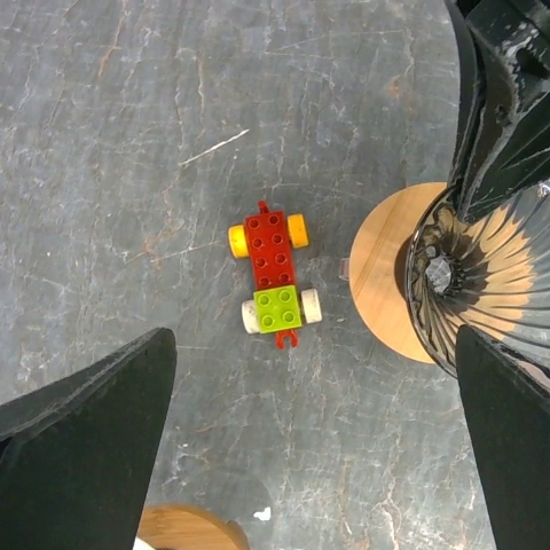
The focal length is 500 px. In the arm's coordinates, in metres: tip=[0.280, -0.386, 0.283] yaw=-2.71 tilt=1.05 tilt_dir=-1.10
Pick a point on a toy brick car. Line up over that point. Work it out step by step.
Toy brick car: at (273, 314)
Going straight down, the gripper lands at: (334, 353)
Offset right in the image ≈ -0.044 m
Offset up in the image ≈ 0.028 m
Image right, in the arm's axes = (cos(yaw), sin(yaw)) = (cos(-2.71), sin(-2.71)) = (-0.908, -0.418)
Image up, in the arm's axes = (-sin(yaw), cos(yaw)) = (0.418, -0.908)
Move = offset right × image right + offset up × image up = -0.044 × (-0.908, -0.418) + 0.028 × (0.418, -0.908) = (0.052, -0.007) m
Target = tip + move = (0.280, -0.386) + (0.052, -0.007) = (0.332, -0.393) m
Distance to move = √(0.052² + (-0.007)²) = 0.052 m
Lined up before moving (within 0.02 m)? 0.052 ≥ 0.02, so no
